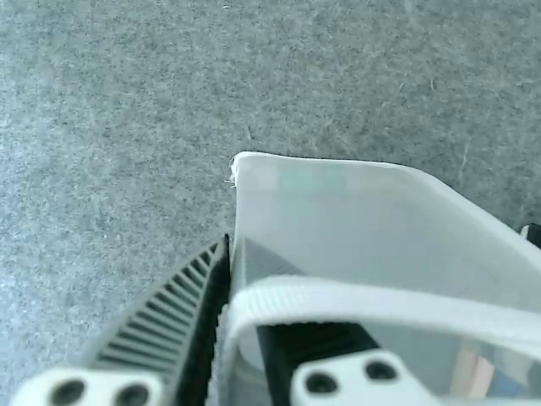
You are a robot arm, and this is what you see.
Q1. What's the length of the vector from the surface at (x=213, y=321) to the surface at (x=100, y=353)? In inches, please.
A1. 1.2 in

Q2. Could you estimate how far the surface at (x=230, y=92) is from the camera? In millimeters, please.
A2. 318 mm.

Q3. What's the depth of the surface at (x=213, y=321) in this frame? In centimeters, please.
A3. It's 10.8 cm away.

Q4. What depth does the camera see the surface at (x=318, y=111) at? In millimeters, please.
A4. About 315 mm from the camera.

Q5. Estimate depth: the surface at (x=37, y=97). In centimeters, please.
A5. I'd say 31.5 cm.

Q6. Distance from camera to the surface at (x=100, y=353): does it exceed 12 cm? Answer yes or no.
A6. no

